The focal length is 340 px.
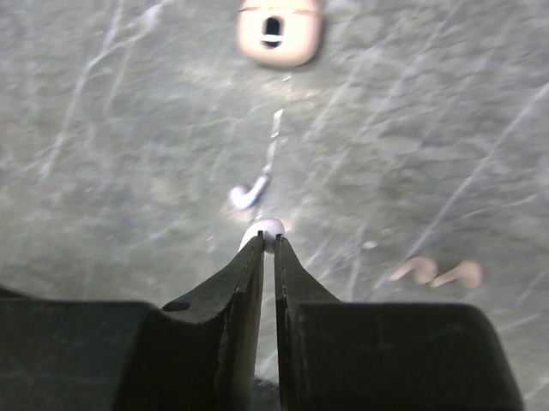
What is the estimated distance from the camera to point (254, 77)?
0.242 metres

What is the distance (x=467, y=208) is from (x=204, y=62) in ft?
0.697

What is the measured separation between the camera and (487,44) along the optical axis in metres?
0.209

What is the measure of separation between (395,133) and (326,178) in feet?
0.184

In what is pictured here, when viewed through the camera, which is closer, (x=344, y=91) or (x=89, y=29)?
(x=344, y=91)

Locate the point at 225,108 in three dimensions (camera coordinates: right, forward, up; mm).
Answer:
(-41, 250, 71)

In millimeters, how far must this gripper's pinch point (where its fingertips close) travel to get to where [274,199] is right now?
105

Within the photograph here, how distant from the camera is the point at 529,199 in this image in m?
0.216

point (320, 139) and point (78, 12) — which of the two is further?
point (78, 12)

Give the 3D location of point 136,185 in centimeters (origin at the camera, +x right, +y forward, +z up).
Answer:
(-11.8, 27.5, 1.5)

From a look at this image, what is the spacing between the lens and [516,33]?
0.672 ft

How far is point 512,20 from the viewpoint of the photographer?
0.204 meters

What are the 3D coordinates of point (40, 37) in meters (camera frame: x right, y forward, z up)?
(-0.197, 0.274, 0.137)

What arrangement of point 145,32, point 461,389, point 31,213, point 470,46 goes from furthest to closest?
1. point 31,213
2. point 145,32
3. point 470,46
4. point 461,389

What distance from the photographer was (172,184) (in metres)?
0.268

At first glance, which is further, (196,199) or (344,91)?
(196,199)

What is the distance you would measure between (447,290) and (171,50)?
26.7cm

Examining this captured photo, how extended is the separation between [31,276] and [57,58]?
0.198m

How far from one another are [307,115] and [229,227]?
10.3 centimetres

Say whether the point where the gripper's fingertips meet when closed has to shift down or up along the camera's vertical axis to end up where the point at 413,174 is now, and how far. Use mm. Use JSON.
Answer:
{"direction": "up", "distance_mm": 39}

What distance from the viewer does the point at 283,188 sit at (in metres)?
0.250

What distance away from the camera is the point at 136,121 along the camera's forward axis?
267mm

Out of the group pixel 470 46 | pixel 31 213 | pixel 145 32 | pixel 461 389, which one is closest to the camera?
pixel 461 389

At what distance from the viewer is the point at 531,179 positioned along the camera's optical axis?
214 mm

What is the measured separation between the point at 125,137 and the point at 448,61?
0.243 metres

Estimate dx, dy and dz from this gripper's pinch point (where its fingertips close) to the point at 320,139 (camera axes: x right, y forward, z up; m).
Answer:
(0.033, 0.090, 0.064)

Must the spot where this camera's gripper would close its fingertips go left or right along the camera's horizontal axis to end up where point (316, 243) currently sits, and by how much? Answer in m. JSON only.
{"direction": "right", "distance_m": 0.032}
